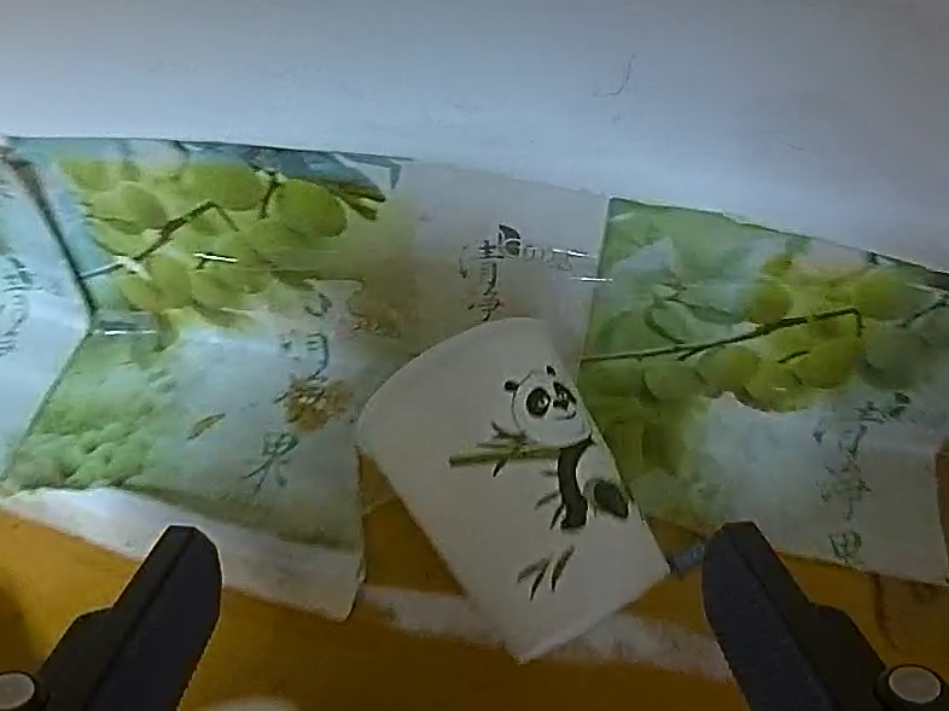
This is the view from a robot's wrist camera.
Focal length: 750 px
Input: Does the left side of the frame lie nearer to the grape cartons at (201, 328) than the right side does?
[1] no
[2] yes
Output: 2
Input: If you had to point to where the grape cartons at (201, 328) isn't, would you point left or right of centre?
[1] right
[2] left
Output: 1
